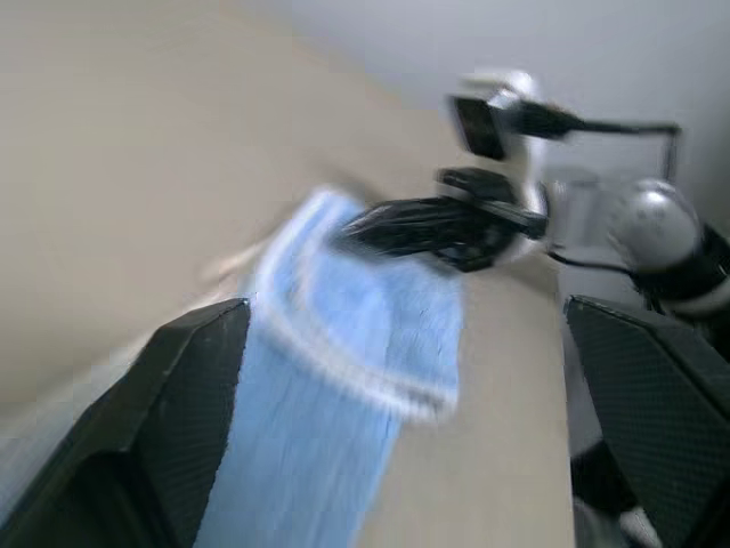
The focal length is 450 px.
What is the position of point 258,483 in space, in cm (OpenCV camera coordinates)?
(-3.9, 7.6, 16.3)

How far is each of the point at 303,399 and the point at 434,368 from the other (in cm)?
8.4

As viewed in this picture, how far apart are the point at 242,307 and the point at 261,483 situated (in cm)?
9.4

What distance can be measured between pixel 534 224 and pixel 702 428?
8.03 inches

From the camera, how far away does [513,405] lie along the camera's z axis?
269 millimetres

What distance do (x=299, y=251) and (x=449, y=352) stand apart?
0.11 meters

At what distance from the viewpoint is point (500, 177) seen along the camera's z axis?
0.27 meters

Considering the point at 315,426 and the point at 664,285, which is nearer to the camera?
the point at 315,426

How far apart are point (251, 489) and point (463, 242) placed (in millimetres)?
177

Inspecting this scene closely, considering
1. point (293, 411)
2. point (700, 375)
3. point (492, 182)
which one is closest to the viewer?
point (700, 375)

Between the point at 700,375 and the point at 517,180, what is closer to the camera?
the point at 700,375

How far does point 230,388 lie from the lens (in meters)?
0.09

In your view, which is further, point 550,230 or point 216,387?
point 550,230

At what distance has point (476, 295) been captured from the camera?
339 millimetres

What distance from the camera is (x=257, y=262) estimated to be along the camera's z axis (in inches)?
9.65

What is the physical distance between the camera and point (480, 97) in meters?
0.25

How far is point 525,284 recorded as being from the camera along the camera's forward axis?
39.0 cm

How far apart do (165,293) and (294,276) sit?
6.4cm

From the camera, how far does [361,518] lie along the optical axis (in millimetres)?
175

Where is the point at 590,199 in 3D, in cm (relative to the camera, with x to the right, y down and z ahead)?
(15.2, -5.2, 30.2)

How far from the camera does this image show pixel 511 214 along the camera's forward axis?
0.845 feet

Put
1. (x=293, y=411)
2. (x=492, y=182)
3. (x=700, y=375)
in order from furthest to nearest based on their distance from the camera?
(x=492, y=182), (x=293, y=411), (x=700, y=375)

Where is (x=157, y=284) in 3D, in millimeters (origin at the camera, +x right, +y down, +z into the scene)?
(-100, 4, 216)
